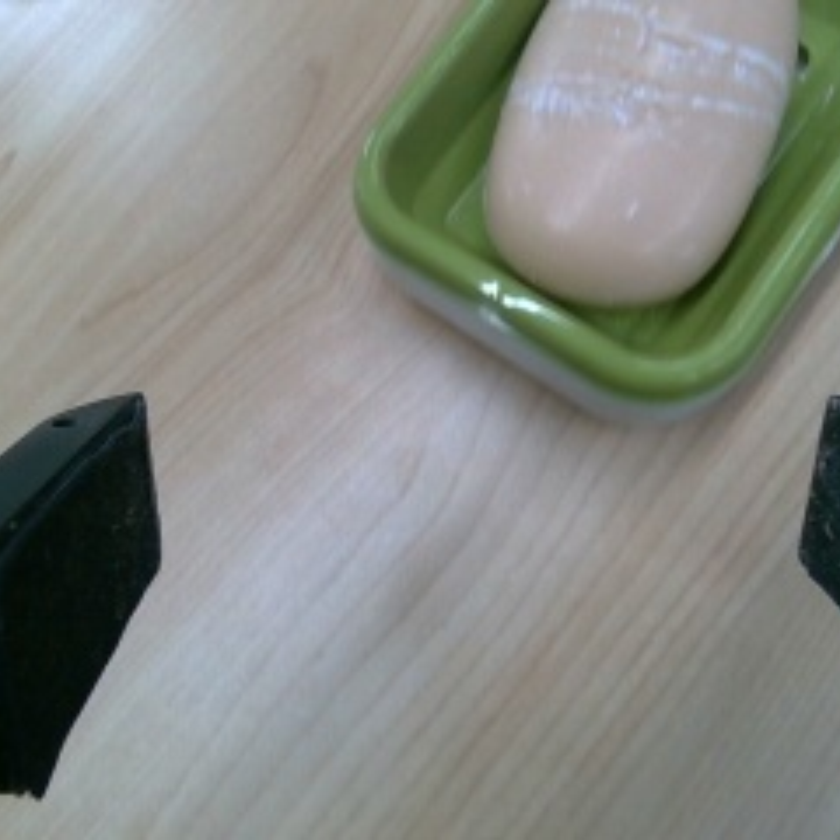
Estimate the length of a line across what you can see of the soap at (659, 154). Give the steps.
True size ≈ 5.7 cm
Edges: (491, 154), (768, 154)
Size in pixels = 768 - 491 = 277 px
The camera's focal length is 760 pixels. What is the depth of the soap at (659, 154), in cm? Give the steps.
Depth = focal length * true size / size in pixels = 760 * 5.7 / 277 = 15.6 cm
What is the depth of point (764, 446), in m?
0.172
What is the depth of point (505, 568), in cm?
17.6
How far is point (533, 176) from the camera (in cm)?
16.0
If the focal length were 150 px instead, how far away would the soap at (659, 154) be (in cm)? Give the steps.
Depth = focal length * true size / size in pixels = 150 * 5.7 / 277 = 3.1 cm
